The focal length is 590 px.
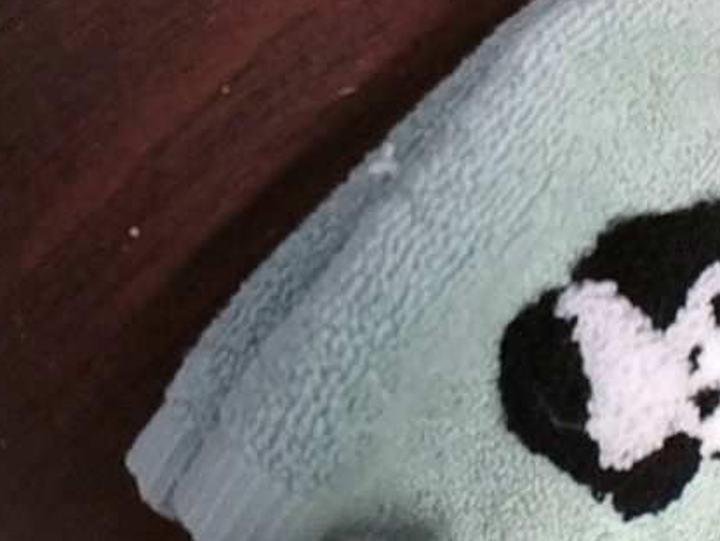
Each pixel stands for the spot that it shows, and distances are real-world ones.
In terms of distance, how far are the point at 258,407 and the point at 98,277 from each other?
0.037m

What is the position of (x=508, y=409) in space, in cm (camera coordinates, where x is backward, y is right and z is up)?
(-9.3, 2.5, -2.3)

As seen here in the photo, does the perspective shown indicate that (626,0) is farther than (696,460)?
No

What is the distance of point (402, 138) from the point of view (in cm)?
8.8

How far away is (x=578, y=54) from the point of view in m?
0.080

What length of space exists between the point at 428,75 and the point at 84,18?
0.198ft

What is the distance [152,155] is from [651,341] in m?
0.090

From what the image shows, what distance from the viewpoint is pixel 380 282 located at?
80mm

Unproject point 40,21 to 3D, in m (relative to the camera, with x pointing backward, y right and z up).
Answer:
(-0.084, -0.055, 0.042)

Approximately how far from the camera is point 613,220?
0.091 metres

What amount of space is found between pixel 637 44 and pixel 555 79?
0.017 metres

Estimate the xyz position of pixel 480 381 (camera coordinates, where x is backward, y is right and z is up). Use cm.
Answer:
(-9.2, 1.9, -1.8)

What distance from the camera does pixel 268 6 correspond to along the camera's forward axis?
9.1 centimetres

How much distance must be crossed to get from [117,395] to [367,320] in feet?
0.156

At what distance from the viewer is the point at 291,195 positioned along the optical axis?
9.6 cm

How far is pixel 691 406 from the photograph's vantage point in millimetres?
96

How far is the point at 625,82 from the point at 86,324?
0.097m

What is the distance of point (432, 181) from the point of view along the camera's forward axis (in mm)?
80

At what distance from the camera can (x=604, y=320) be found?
91 millimetres
